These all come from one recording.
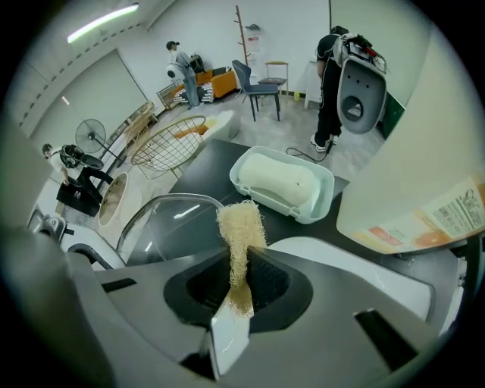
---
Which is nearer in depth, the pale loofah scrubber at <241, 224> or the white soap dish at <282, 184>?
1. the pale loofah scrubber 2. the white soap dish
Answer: 1. the pale loofah scrubber
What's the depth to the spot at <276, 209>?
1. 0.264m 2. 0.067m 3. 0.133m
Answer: 3. 0.133m
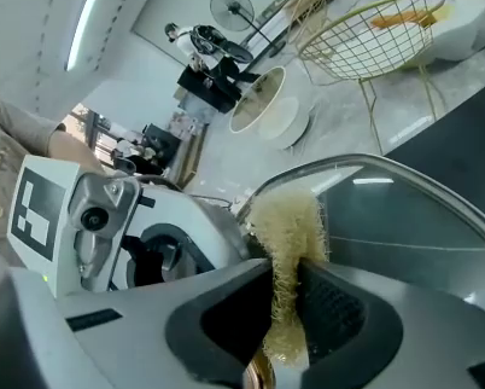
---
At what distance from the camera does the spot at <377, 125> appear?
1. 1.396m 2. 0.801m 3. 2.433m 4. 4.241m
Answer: 2. 0.801m
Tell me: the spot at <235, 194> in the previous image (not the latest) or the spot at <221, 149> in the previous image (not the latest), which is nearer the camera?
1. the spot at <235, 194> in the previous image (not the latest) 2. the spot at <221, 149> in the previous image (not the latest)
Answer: 1. the spot at <235, 194> in the previous image (not the latest)
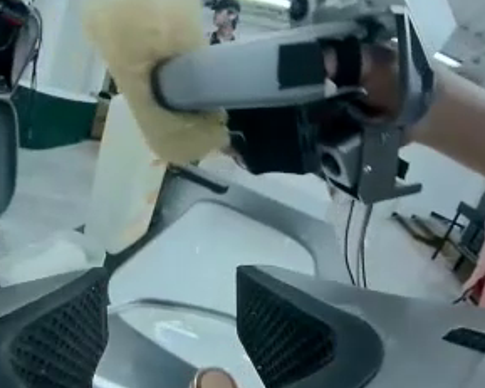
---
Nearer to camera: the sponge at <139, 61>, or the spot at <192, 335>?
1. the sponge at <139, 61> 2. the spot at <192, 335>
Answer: 1. the sponge at <139, 61>
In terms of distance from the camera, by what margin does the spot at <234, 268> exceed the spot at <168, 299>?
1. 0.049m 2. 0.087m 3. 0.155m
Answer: 3. 0.155m
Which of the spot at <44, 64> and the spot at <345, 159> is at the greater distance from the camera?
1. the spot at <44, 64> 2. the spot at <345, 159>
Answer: 1. the spot at <44, 64>
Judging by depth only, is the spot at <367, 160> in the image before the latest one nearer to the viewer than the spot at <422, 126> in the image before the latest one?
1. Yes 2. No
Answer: 1. Yes
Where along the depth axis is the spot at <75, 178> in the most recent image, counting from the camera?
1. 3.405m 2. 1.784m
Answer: 2. 1.784m
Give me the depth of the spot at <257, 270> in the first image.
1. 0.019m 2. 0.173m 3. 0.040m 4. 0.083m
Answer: 4. 0.083m
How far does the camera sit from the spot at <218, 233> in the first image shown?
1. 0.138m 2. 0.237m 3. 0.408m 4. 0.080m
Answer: 1. 0.138m
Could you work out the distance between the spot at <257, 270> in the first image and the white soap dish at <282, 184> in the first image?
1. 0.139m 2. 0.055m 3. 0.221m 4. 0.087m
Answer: 4. 0.087m
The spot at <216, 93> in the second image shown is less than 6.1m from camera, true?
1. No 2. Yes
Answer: 2. Yes
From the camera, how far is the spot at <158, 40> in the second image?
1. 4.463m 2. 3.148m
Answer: 2. 3.148m
